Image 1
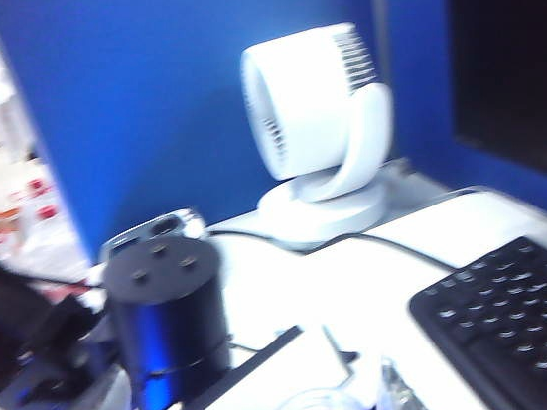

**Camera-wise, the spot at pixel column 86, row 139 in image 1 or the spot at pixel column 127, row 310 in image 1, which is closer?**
spot at pixel column 127, row 310 in image 1

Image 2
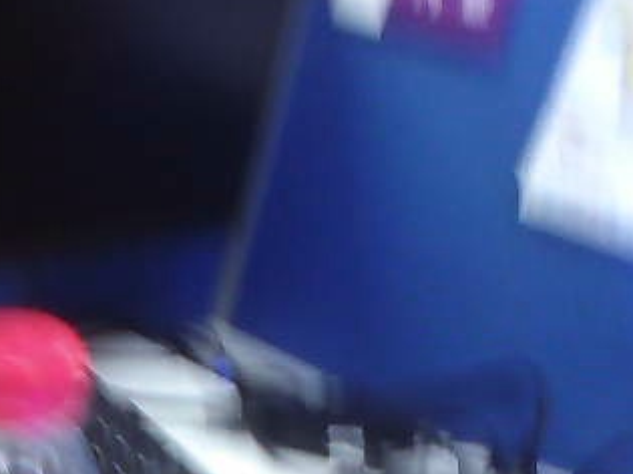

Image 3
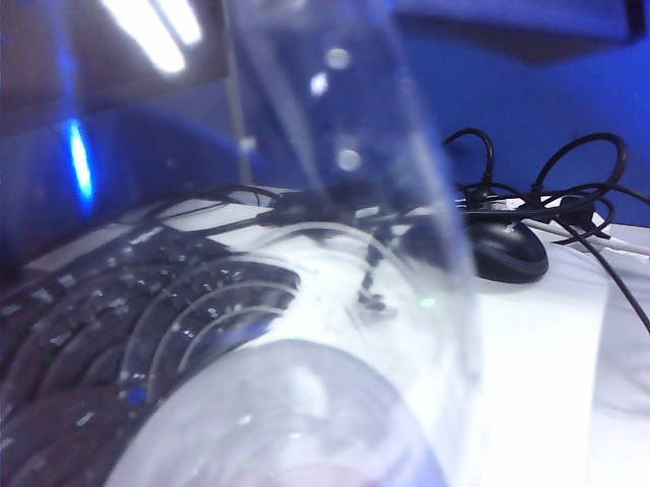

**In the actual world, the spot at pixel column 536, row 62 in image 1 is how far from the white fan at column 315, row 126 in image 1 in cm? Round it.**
29

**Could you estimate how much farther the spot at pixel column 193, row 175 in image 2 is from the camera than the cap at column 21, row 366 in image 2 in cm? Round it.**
38

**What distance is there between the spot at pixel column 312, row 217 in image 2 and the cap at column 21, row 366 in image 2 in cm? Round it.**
66

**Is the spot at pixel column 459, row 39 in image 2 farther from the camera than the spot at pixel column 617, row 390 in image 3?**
yes

